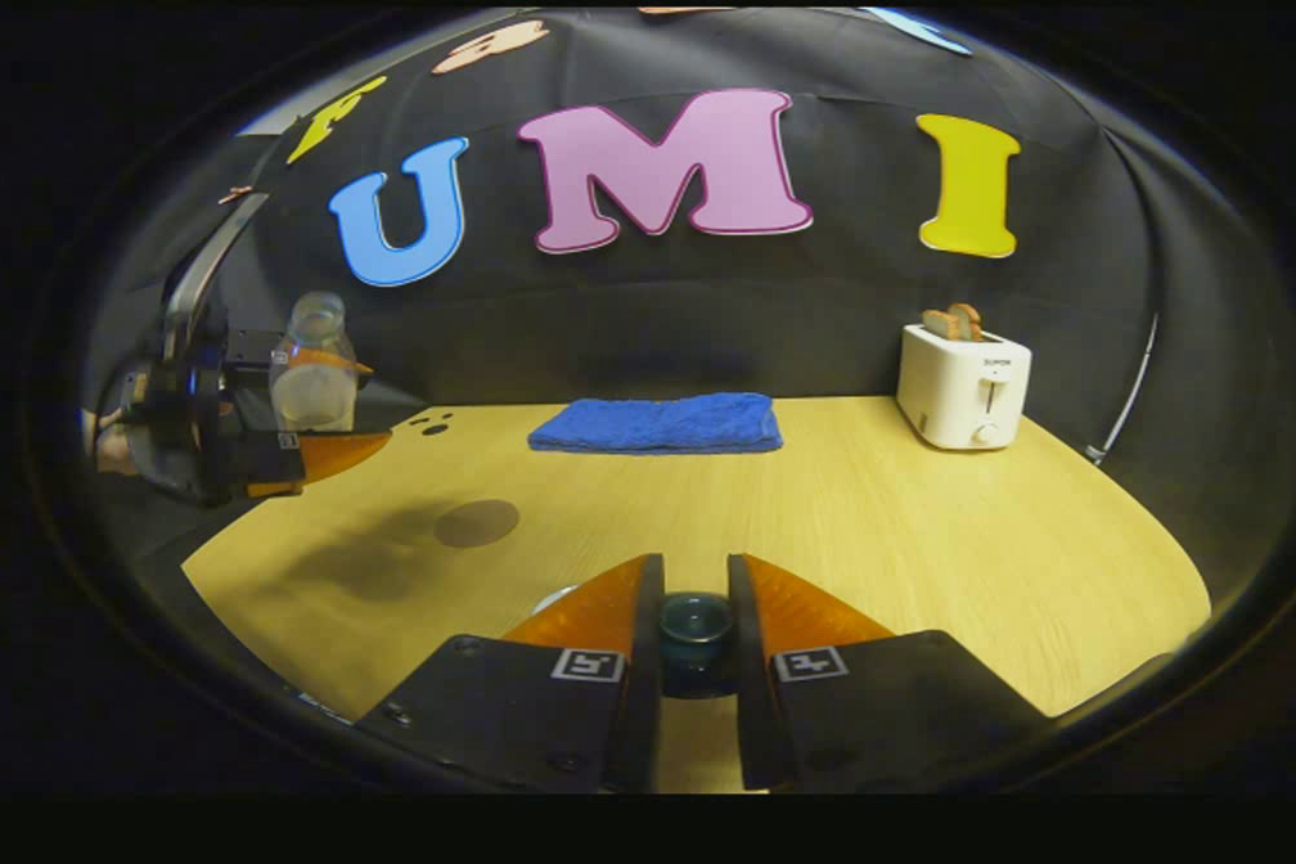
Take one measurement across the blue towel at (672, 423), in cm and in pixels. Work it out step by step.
Physical span ≈ 38.1 cm
Edge pixels: (540, 427), (775, 421)
Span in the image = √((775 - 540)² + (427 - 421)²) = 235 px
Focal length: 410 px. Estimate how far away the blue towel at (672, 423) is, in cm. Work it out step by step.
Depth = focal length · physical span / span in the image = 410 · 38.1 / 235 = 66.5 cm
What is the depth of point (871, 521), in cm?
37.6
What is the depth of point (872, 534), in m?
0.36
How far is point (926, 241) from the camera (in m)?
0.52
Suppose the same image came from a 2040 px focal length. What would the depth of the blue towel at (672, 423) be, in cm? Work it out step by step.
Depth = focal length · physical span / span in the image = 2040 · 38.1 / 235 = 330.7 cm
